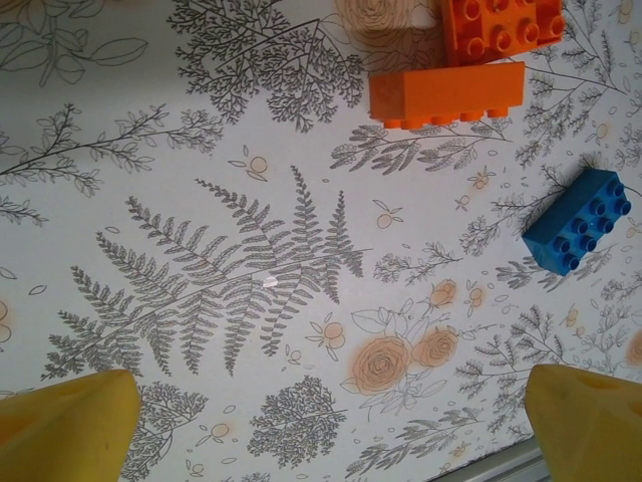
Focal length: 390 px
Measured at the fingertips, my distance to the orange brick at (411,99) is 0.120 meters.
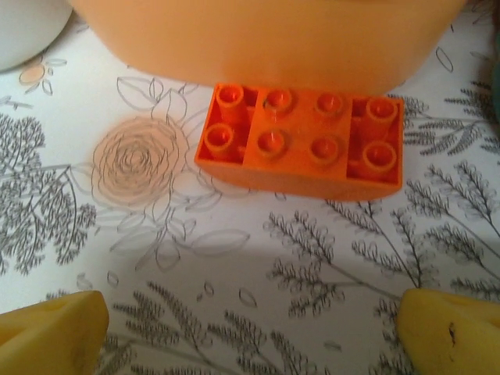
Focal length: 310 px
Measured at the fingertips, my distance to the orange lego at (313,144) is 0.052 meters.
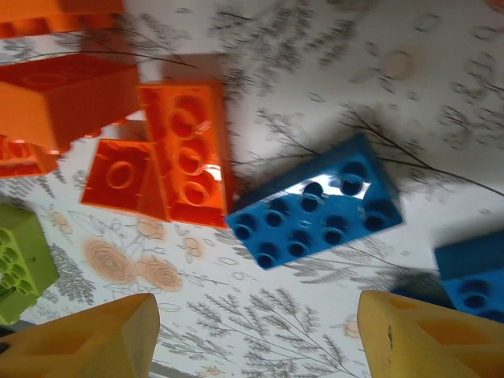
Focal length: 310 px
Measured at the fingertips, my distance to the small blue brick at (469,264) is 0.080 meters.
